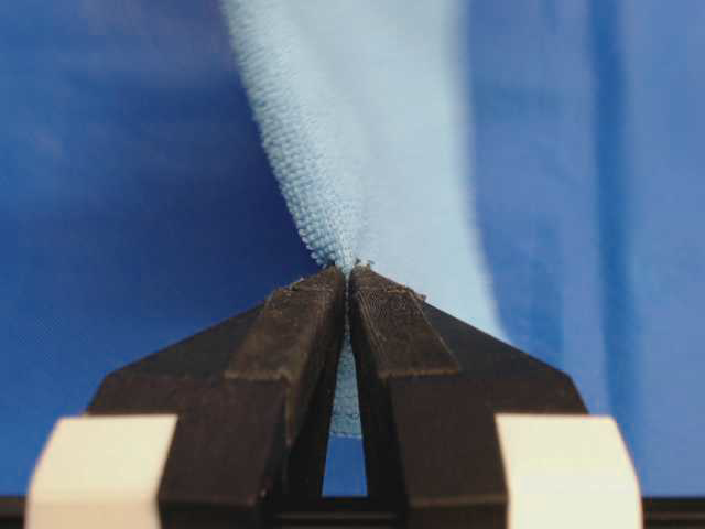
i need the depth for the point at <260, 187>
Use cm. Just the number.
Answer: 30.4
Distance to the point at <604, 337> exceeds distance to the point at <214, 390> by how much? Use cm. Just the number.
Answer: 20.5
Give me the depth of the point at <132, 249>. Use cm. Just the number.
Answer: 30.4
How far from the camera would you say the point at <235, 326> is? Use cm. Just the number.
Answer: 11.5
